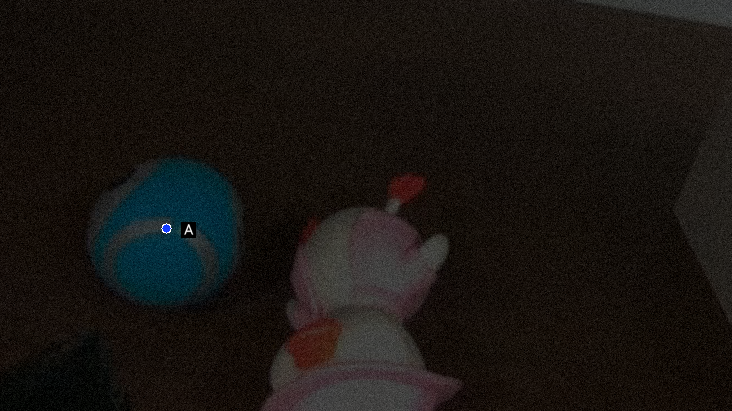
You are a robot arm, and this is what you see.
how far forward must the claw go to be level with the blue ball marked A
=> 147 millimetres
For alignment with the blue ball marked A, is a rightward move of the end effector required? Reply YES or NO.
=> NO
